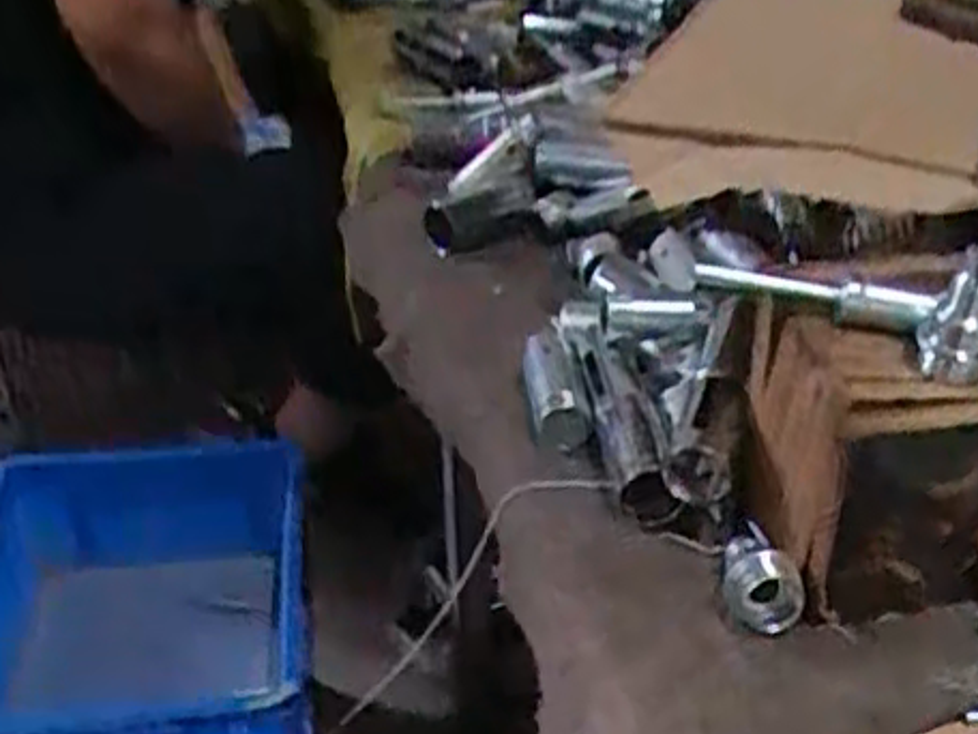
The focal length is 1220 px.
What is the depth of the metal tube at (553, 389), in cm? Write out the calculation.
Opposite edges: (543, 327), (570, 454)
Real size ≈ 6.1 cm
Size in pixels = √((570 − 543)² + (454 − 327)²) = 130 px
Distance from the camera = focal length × real size / size in pixels = 1220 × 6.1 / 130 = 57.2 cm
